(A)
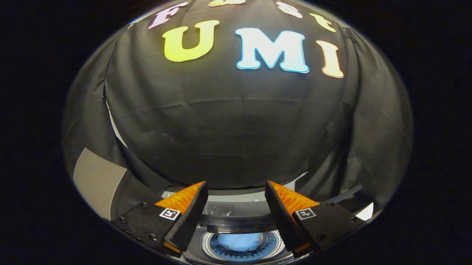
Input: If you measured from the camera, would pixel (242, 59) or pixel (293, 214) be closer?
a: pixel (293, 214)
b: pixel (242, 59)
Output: a: pixel (293, 214)
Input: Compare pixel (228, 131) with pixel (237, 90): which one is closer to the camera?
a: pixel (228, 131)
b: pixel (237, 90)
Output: b: pixel (237, 90)
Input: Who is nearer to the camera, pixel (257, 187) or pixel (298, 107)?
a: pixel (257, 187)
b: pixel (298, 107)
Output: b: pixel (298, 107)
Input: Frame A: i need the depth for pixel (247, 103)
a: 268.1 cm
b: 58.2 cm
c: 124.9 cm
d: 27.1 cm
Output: b: 58.2 cm
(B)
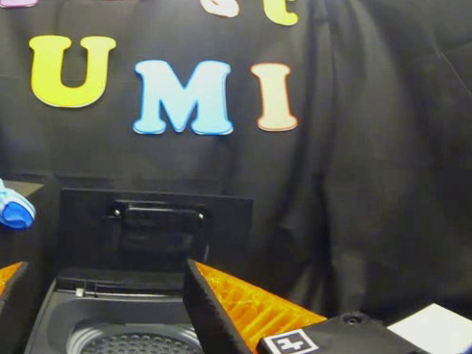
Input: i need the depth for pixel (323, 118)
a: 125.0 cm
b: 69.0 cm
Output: a: 125.0 cm
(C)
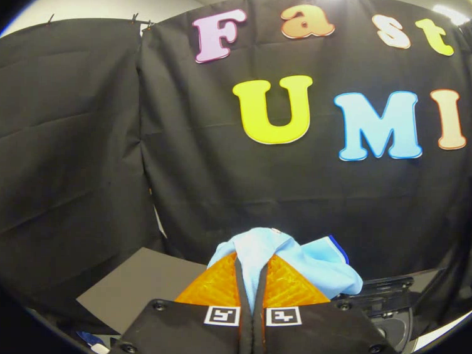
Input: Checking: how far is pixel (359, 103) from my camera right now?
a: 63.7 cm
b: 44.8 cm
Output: a: 63.7 cm
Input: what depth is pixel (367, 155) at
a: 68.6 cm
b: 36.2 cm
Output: a: 68.6 cm
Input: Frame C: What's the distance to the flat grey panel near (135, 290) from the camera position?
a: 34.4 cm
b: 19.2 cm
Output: a: 34.4 cm
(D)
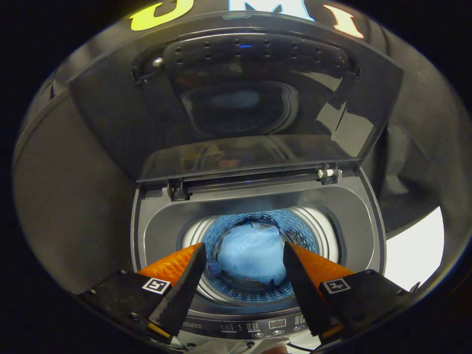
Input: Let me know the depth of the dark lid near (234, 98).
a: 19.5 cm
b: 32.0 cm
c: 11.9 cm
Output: c: 11.9 cm
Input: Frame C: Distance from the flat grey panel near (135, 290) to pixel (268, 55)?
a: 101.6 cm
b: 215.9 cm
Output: a: 101.6 cm
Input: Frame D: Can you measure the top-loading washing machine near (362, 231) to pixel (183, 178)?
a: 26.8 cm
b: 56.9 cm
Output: a: 26.8 cm
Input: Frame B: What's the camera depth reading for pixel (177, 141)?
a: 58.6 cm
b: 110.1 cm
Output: b: 110.1 cm
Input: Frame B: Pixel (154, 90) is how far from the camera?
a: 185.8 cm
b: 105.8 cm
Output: b: 105.8 cm
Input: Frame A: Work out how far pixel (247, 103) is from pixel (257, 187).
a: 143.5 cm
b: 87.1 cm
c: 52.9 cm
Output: b: 87.1 cm
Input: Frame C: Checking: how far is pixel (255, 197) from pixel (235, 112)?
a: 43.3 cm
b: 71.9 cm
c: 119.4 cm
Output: a: 43.3 cm
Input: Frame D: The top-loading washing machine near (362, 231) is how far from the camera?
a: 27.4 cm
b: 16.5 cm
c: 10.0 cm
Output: b: 16.5 cm
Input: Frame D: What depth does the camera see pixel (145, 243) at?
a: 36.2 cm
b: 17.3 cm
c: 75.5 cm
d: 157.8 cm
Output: b: 17.3 cm
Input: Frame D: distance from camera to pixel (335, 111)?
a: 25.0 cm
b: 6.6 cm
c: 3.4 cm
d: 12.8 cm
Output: d: 12.8 cm
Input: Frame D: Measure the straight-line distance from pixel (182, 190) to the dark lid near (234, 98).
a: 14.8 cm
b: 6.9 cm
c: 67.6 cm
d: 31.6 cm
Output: a: 14.8 cm
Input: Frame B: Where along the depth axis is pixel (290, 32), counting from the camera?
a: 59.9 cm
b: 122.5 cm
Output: b: 122.5 cm
